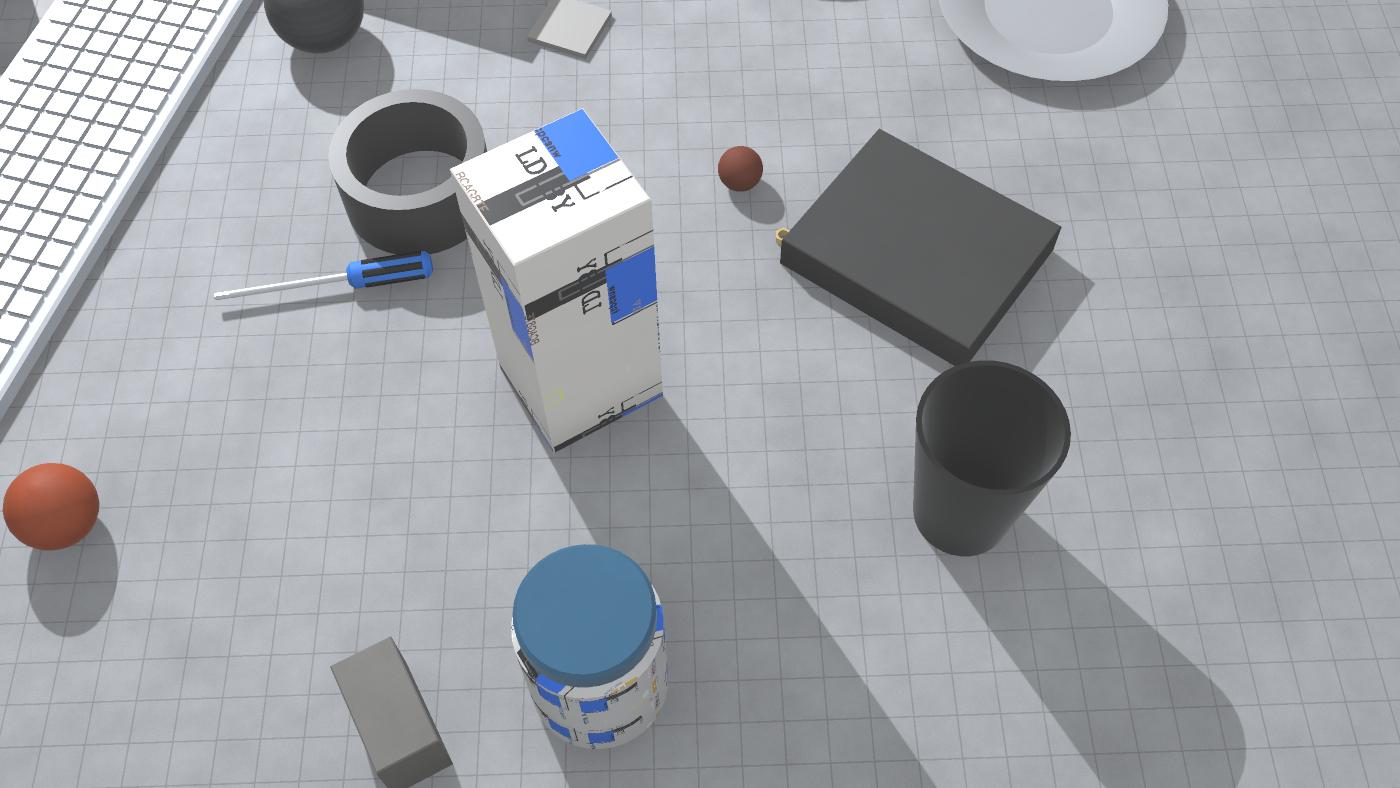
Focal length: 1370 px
To fit around the cup seen at (983, 448), the fingers should spread eight centimetres.
A grasp on the jar seen at (591, 645) requires a jaw opening of about seven centimetres.
Weighing the roll of tape seen at (393, 138) against the cup seen at (983, 448) for camera distance, the nearer is the cup.
